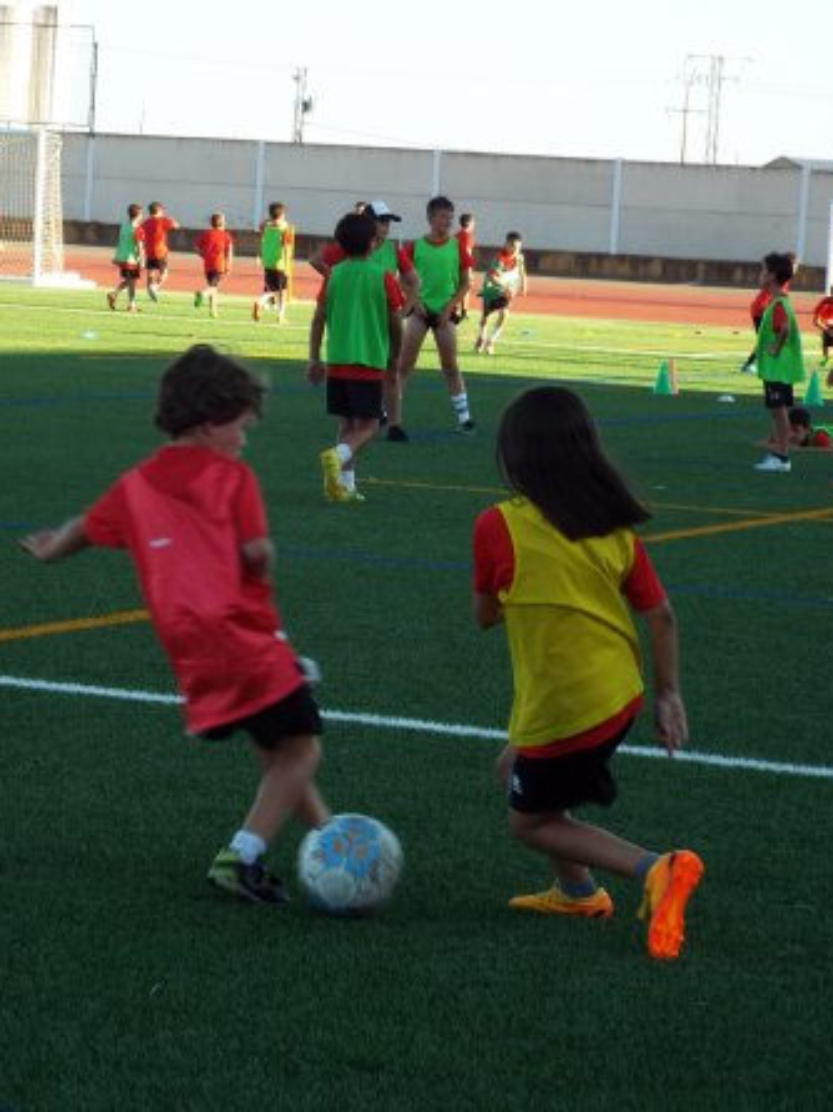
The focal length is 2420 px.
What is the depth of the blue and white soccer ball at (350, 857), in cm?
563.3
